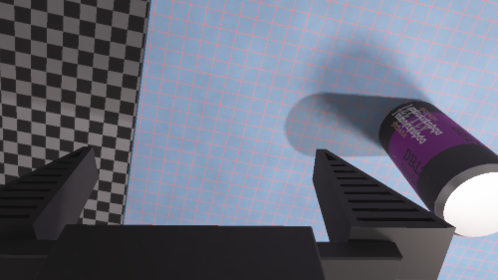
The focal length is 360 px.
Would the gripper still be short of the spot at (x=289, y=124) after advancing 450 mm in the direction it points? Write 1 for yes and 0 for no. 0
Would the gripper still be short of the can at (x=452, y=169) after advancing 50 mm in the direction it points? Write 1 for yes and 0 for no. 1
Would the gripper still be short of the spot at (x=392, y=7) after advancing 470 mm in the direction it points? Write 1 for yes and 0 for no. 0
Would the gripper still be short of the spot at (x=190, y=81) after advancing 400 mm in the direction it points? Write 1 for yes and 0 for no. 0
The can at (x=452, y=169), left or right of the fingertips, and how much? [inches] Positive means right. 6.7
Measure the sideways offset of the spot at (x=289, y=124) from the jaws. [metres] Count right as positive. 0.067
